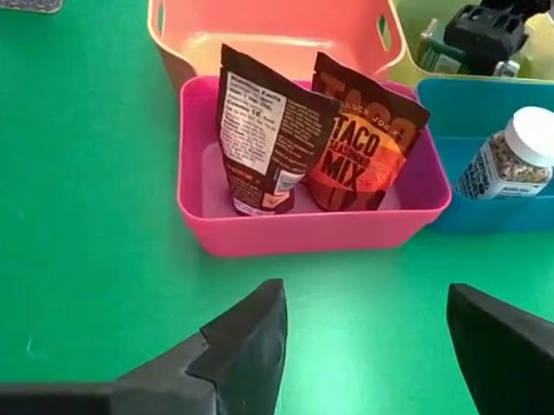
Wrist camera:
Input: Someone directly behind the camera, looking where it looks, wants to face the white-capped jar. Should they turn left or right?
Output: right
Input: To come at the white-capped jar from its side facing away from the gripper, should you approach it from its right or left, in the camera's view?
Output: right
